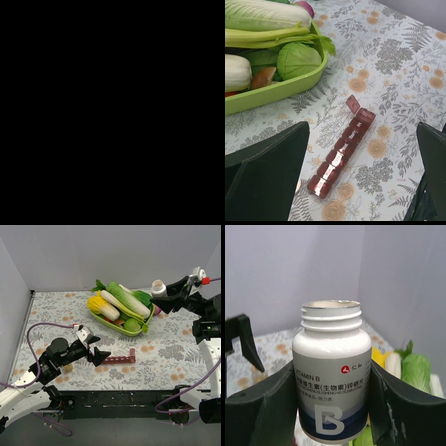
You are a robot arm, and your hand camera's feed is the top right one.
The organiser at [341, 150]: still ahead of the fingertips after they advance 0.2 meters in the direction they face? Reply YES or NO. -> NO
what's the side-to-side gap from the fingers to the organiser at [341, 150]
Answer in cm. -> 4.5 left
